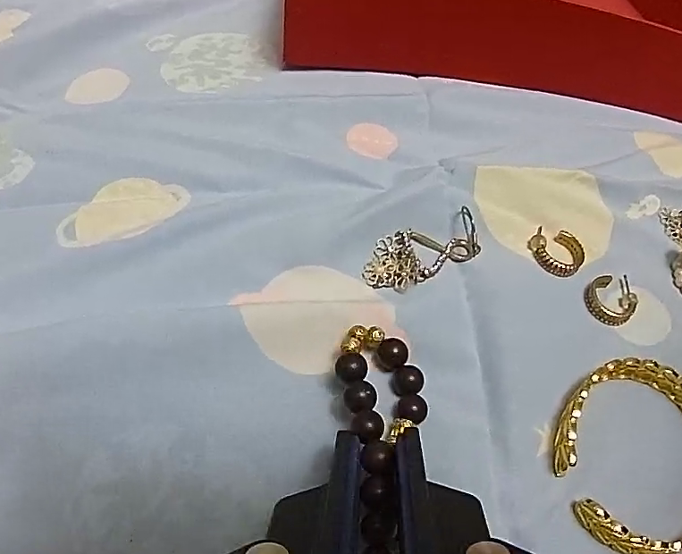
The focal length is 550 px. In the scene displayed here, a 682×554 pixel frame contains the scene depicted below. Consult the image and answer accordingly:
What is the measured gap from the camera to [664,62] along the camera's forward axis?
0.692 ft

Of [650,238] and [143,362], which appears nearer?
[143,362]

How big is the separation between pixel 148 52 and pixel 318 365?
17.9 cm

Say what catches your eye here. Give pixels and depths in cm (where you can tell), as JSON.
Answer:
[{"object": "worktop", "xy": [41, 267], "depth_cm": 15.8}, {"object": "silver drop earring", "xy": [416, 254], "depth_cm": 17.1}, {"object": "open gold bangle", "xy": [649, 464]}]

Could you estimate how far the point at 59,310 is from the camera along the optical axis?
14.9 centimetres

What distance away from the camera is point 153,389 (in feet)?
0.450

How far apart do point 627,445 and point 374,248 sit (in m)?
0.096

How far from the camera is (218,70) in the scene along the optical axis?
0.228 meters

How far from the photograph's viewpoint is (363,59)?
0.736 feet

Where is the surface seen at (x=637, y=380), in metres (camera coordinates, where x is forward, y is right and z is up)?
(0.148, 0.089, -0.030)

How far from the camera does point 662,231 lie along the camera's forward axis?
7.36 inches

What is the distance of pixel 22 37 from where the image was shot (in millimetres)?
240

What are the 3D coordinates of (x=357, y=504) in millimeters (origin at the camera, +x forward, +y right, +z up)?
(95, 3, -42)

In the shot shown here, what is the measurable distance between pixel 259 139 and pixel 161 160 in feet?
0.121

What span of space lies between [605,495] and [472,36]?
0.182 metres

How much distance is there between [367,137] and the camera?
204mm

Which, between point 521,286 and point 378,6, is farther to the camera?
point 378,6
